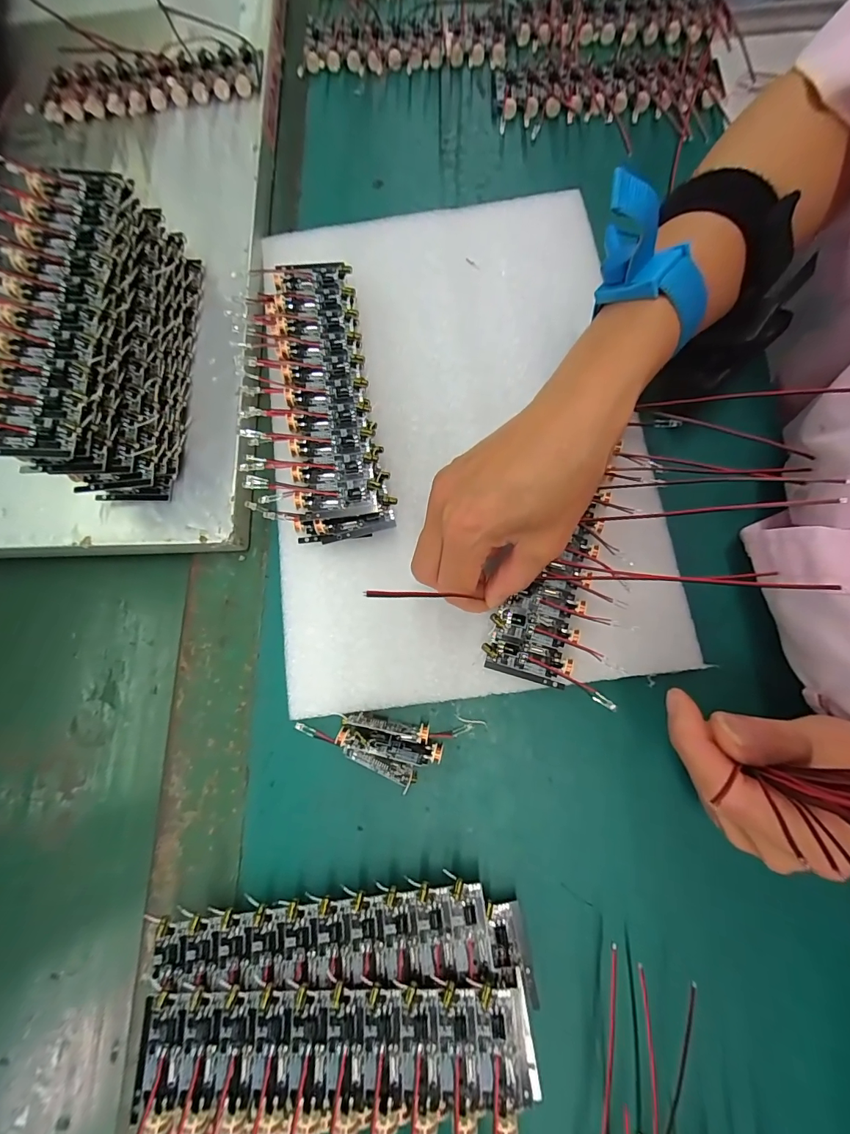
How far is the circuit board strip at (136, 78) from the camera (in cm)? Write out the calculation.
Edge pixels: (40, 100), (260, 67)
Actual size ≈ 16.4 cm
Size in pixels = √((260 - 40)² + (100 - 67)²) = 222 px
Focal length ≈ 430 px
Depth = focal length · actual size / size in pixels = 430 · 16.4 / 222 = 31.8 cm
